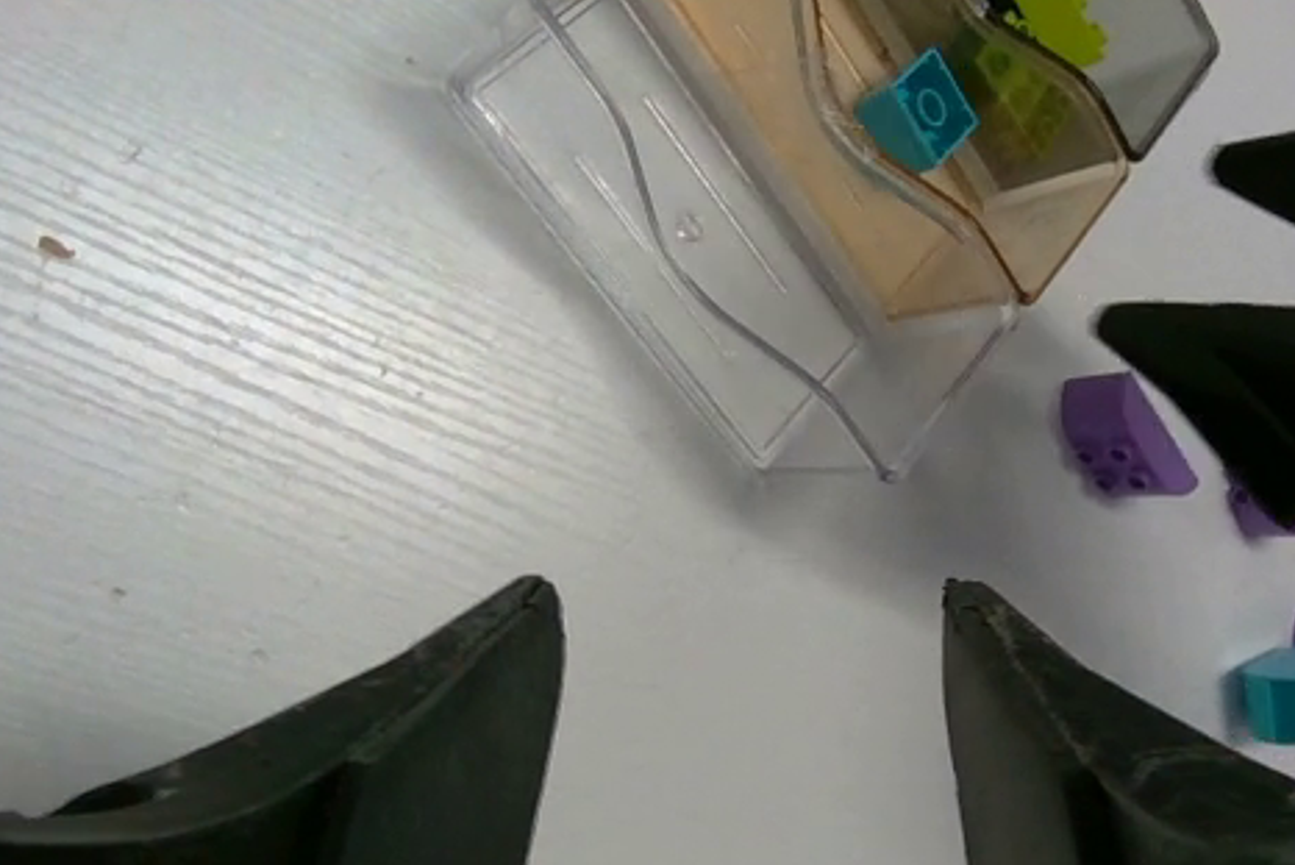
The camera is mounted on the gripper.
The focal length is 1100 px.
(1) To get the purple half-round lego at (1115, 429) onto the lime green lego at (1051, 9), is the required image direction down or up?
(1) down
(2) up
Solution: (2)
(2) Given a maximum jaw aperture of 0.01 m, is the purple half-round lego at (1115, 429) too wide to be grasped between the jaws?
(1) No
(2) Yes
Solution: (2)
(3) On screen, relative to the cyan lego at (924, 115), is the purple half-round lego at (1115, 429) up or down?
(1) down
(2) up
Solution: (1)
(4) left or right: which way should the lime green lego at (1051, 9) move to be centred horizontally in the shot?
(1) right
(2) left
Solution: (2)
